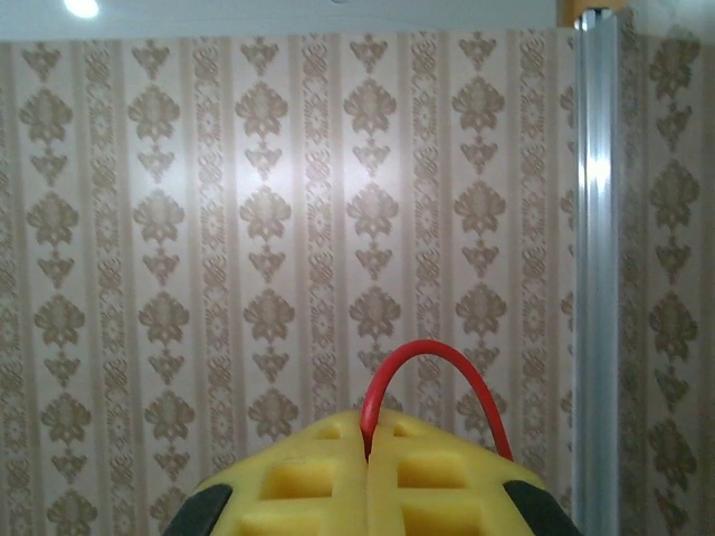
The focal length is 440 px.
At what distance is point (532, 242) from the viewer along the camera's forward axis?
575 mm

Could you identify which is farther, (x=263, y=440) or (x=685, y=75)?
(x=263, y=440)

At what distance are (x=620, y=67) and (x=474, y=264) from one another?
0.291m

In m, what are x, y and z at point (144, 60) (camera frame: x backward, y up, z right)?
(-0.560, 0.268, -0.280)

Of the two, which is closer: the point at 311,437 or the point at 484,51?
the point at 311,437

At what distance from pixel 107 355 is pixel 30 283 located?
0.140 metres

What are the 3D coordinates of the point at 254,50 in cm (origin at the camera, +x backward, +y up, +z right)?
(-56.0, 28.0, -13.8)

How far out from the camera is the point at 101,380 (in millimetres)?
584

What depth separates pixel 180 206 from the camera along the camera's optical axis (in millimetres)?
572

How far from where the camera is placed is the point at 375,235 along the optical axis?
57.6 centimetres

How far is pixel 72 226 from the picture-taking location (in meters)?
0.572

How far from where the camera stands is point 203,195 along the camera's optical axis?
0.572m

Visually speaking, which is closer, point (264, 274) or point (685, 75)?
point (685, 75)

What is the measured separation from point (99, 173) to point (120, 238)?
0.089 m

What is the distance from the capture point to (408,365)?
58.5cm

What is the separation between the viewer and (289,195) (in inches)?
22.53

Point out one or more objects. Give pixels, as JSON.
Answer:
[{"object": "red cable", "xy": [427, 347]}]

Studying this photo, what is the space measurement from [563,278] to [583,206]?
9.8cm
